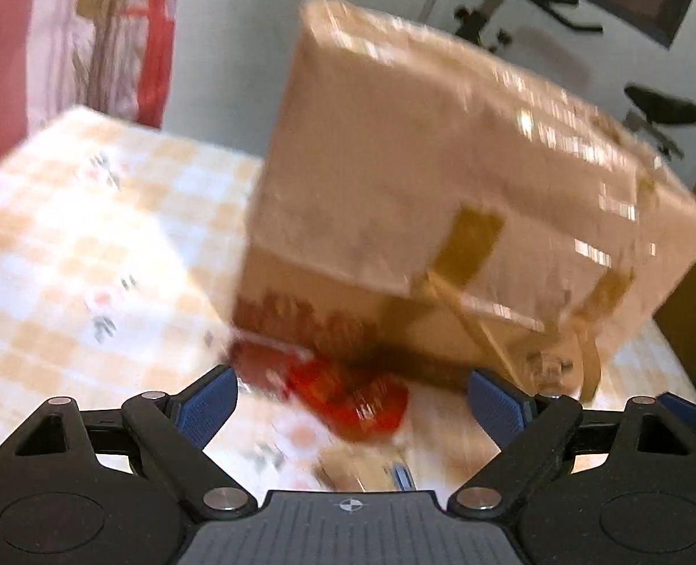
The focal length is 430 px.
Depth estimate for the spot at pixel column 294, row 462, please. Answer in metres. Answer: 0.248
Is the spot at pixel column 225, row 54 in front of the spot at pixel column 279, row 70, as seen from the camera? Reply YES or NO. Answer: YES
How far away does the spot at pixel column 183, row 226 sit from the point where this was shot? Answer in metres. Answer: 0.368
Where along the depth axis is the spot at pixel column 131, row 276, counting from the camera? Answer in metres. Answer: 0.307
Tell me how much more distant the spot at pixel column 673, row 43 is than the spot at pixel column 649, row 210. Answer in metres. Answer: 0.704
Estimate the distance that separates the spot at pixel column 225, row 54 and the spot at pixel column 279, row 70. Answer in metres. Answer: 0.217
Length of the straight line joining the spot at pixel column 649, row 210 and the spot at pixel column 294, row 462? Answer in metres. Answer: 0.262
